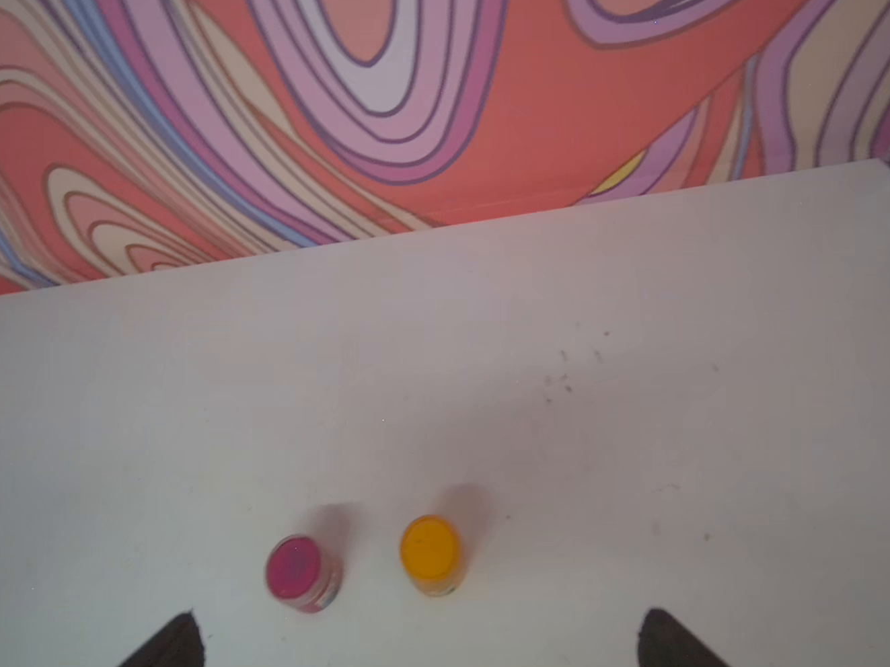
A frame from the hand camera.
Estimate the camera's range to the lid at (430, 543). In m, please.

That's 0.236 metres.

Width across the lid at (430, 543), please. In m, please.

Somewhere near 0.030 metres.

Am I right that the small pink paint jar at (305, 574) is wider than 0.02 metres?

yes

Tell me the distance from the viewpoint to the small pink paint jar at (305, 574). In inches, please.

Around 9.4 inches.

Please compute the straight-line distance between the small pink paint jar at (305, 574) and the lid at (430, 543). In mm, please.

roughly 68 millimetres

